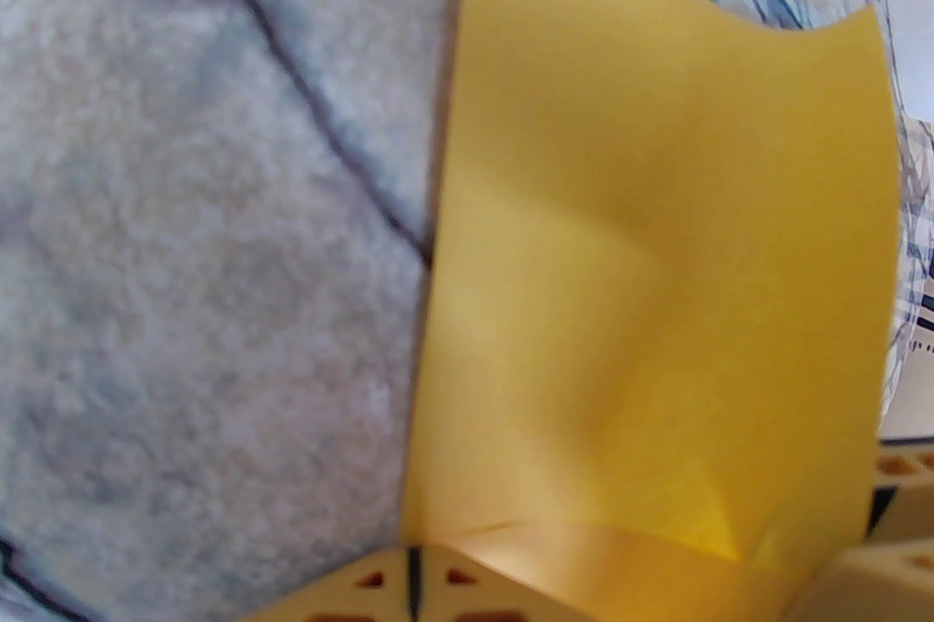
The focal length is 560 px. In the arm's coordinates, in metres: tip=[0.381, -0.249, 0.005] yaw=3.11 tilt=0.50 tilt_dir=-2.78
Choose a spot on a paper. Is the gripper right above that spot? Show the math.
Paper: pixel (656, 259)
Spot straight below the gripper: (382, 550)
Gap right in the image ≈ 0.046 m
Gap up in the image ≈ 0.051 m
Image right, in the arm's axes = (cos(yaw), sin(yaw)) = (cos(3.11), sin(3.11)) = (-1.000, 0.032)
Image up, in the arm's axes = (-sin(yaw), cos(yaw)) = (-0.032, -1.000)
Move = gap right · image right + gap up · image up = 0.046 · (-1.000, 0.032) + 0.051 · (-0.032, -1.000) = (-0.048, -0.050) m
Goal = tip + move = (0.381, -0.249) + (-0.048, -0.050) = (0.333, -0.299) m
Length of the move = √((-0.048)² + (-0.050)²) = 0.069 m
Lined up (within 0.02 m)? 0.069 ≥ 0.02, so no
